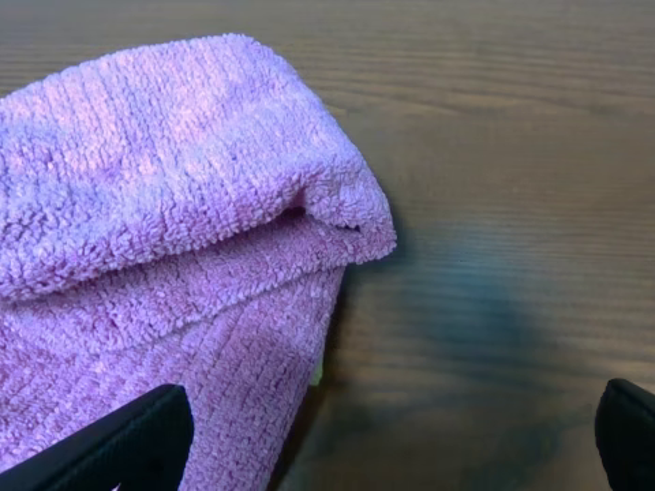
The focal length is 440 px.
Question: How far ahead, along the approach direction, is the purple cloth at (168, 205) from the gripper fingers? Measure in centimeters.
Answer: 6.5cm

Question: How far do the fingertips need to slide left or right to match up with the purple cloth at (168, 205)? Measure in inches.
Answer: left 2.8in

